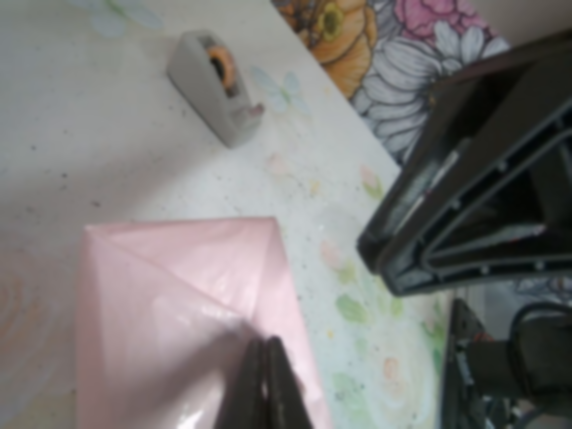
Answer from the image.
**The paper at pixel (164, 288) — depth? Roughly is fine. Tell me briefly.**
The camera is 85 millimeters from the paper at pixel (164, 288).

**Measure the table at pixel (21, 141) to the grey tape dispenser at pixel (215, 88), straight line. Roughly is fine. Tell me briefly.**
Around 171 millimeters, point to point.

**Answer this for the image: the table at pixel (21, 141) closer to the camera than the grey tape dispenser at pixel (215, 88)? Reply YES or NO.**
YES

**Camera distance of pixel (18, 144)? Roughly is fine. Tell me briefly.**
About 182 millimeters from the camera.

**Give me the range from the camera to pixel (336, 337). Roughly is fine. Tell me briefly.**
The depth is 294 millimeters.

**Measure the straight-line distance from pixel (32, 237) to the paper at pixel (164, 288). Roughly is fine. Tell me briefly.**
roughly 158 millimeters

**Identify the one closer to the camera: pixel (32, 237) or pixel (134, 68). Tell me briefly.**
Pixel (32, 237) is closest.

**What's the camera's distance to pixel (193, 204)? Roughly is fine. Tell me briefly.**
I'd say 250 millimeters.

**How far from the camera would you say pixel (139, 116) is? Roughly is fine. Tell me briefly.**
Depth: 250 millimeters.

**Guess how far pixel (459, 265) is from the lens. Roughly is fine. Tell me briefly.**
The depth is 98 millimeters.

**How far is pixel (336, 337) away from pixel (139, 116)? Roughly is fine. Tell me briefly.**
Just about 296 millimeters.

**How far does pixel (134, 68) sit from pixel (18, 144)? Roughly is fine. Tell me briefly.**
It comes to 136 millimeters.

